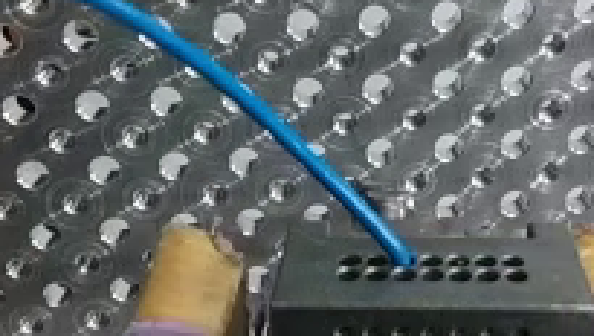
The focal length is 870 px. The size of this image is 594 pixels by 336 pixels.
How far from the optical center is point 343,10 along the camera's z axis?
236mm

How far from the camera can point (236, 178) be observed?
258mm

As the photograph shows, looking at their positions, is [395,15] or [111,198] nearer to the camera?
[395,15]

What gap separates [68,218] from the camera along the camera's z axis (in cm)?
26.4

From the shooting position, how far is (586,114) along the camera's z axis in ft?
0.81

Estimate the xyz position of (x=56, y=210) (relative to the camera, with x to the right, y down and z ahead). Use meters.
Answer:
(-0.070, 0.012, 0.263)

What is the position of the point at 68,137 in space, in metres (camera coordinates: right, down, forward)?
(-0.064, -0.009, 0.254)

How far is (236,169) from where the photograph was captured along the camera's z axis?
10.10 inches

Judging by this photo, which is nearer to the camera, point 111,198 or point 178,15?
point 178,15

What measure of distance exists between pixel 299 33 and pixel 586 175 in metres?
0.10

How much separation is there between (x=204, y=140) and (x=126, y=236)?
0.04 metres

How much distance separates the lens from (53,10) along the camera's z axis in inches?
9.39

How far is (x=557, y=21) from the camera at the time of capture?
0.773 feet

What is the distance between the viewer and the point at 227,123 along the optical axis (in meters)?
0.25

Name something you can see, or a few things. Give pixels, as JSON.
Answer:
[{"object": "blue cable", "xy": [134, 18]}, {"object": "connector", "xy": [424, 285]}]

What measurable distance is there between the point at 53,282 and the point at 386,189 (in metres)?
0.10

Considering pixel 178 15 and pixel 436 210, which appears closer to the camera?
pixel 178 15

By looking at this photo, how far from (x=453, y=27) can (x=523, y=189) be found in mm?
55
